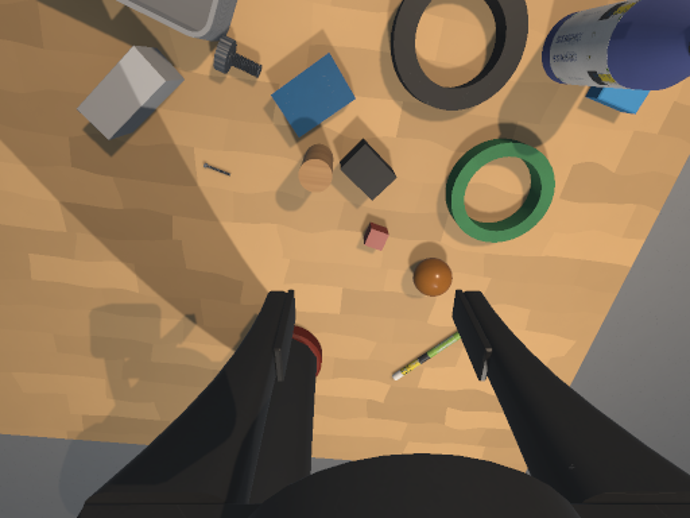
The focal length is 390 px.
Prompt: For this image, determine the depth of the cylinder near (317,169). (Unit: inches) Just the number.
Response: 12.8

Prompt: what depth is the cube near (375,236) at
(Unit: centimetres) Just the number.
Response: 40.7

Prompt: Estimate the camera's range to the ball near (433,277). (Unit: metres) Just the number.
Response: 0.407

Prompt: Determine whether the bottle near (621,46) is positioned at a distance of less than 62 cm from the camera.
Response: yes

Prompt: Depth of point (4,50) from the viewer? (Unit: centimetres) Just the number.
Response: 34.4

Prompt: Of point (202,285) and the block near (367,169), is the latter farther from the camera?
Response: no

